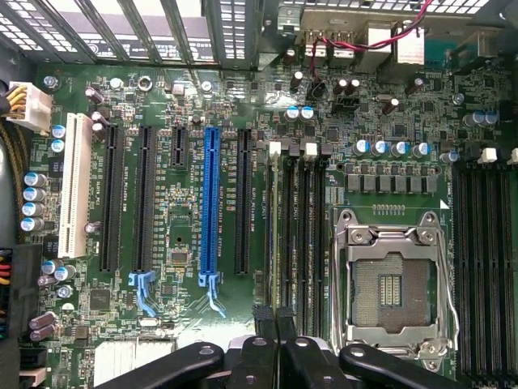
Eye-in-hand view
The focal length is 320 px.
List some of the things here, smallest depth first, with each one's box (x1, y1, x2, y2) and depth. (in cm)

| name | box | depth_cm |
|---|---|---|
| red and black cable | [310, 0, 433, 77] | 18.1 |
| white power connector | [6, 81, 53, 136] | 18.8 |
| green motherboard | [26, 64, 512, 389] | 19.5 |

